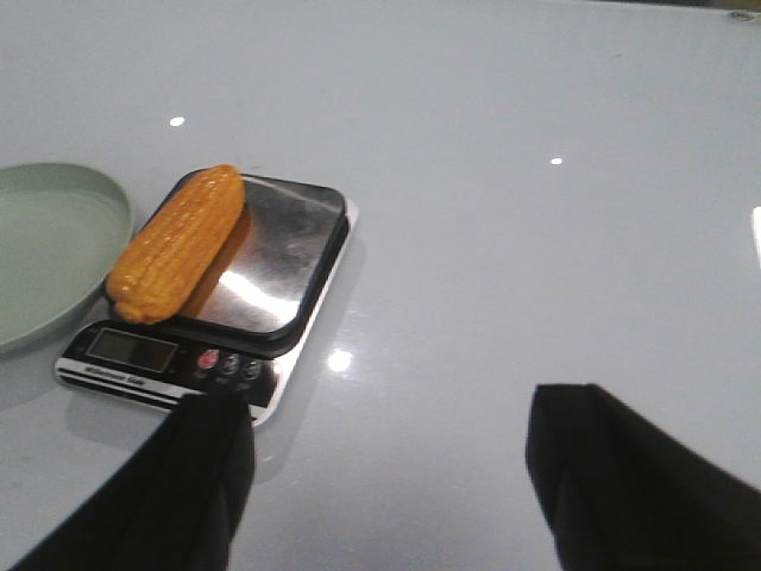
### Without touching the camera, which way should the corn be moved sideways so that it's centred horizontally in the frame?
Right.

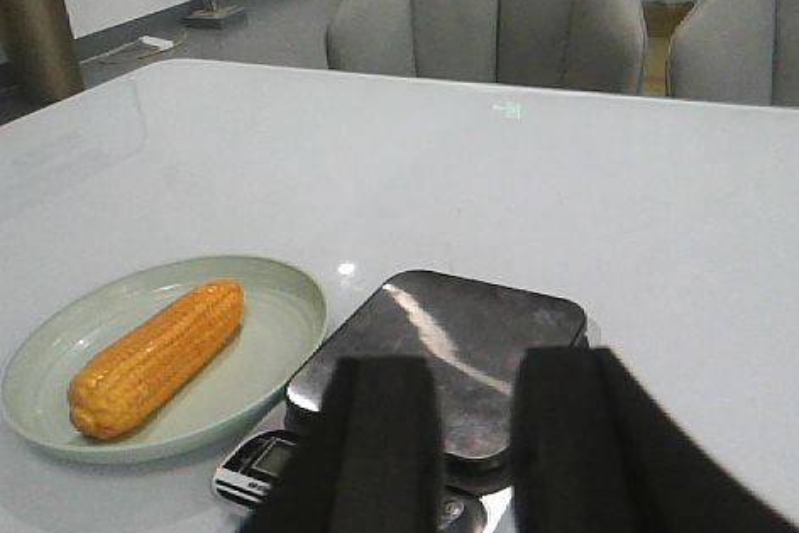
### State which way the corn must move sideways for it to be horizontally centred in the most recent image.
Right.

